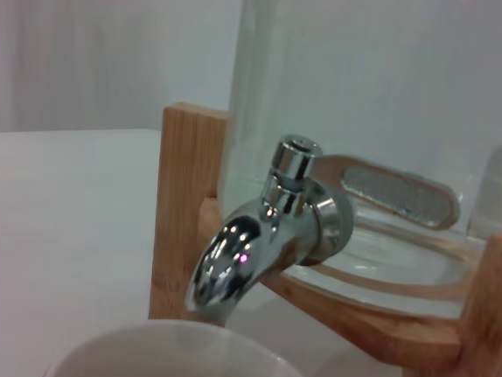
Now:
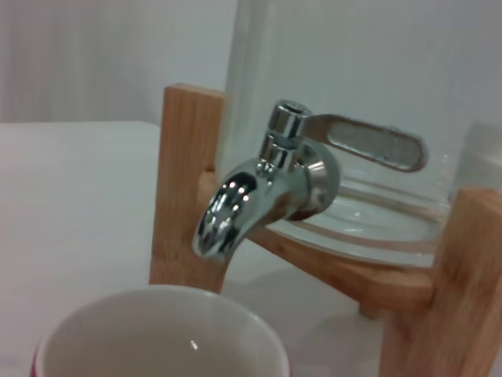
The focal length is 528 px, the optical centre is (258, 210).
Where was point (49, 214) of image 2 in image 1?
[50, 232]
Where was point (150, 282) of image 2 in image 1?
[151, 315]
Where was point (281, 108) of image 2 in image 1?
[285, 145]
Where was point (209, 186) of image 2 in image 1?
[211, 216]
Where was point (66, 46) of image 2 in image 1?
[75, 51]
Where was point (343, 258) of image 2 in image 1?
[357, 306]
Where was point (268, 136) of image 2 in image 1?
[271, 175]
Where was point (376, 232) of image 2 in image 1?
[395, 274]
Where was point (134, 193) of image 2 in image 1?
[139, 207]
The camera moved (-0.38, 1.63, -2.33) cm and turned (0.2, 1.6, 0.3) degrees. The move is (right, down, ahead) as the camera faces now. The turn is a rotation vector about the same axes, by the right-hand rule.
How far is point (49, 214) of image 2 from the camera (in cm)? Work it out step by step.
Same point in image 1: (50, 232)
Lens distortion: small
Without the rotation = (50, 232) rotated by (-0.2, -1.6, -0.3) degrees = (33, 235)
Parallax in y = 235 - 214 = 21 px
Pixels from centre = 235 - 210 = 25 px
Depth = (focal length * move down - pixels from centre * move ahead) / parallax = (528 * 1.63 - 25 * (-2.33)) / 21 = (860.64 - (-58.25)) / 21 = 918.89 / 21 = 43.8 cm
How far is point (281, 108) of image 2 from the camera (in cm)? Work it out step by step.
Same point in image 1: (285, 145)
Lens distortion: small
Without the rotation = (285, 145) rotated by (-0.2, -1.6, -0.3) degrees = (270, 147)
Parallax in y = 147 - 108 = 39 px
Pixels from centre = 147 - 210 = -63 px
Depth = (focal length * move down - pixels from centre * move ahead) / parallax = (528 * 1.63 - (-63) * (-2.33)) / 39 = (860.64 - 146.79) / 39 = 713.85 / 39 = 18.3 cm
